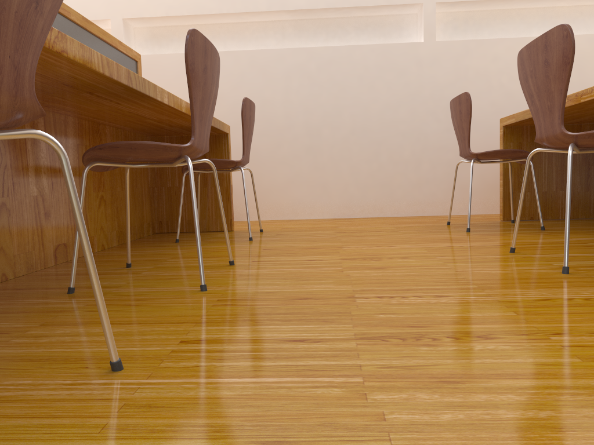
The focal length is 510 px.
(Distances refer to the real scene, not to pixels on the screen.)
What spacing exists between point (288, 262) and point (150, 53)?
2.75 m

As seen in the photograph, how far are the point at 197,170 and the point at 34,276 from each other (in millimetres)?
1078

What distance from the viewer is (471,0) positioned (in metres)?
3.51

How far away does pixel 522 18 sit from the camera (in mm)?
3711

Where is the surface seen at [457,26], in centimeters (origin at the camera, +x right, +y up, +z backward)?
(117, 143, -374)

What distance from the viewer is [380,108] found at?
361cm

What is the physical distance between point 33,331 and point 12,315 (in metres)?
0.18

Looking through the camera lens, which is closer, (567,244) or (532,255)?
(567,244)

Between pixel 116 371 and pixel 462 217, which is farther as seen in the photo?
pixel 462 217

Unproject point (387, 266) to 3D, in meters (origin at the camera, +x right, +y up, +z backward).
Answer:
(0.29, -0.14, -1.64)

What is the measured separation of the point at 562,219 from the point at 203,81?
96.5 inches

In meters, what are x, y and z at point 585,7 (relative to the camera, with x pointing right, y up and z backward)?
(2.06, 1.54, -3.68)

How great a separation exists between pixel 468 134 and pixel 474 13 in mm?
1629

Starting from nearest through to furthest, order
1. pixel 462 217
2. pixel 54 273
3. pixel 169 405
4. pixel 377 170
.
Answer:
pixel 169 405 < pixel 54 273 < pixel 462 217 < pixel 377 170

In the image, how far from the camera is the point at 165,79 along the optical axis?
3.67 meters

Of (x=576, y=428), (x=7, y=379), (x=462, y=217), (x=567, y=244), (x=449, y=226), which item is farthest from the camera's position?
(x=462, y=217)

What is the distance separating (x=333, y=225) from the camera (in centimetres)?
312

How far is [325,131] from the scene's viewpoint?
11.9 feet

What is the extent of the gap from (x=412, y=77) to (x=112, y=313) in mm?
2978

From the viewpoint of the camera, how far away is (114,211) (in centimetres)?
241

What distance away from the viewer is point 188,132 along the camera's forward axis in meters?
2.77

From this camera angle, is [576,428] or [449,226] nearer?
[576,428]

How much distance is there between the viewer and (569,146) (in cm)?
146
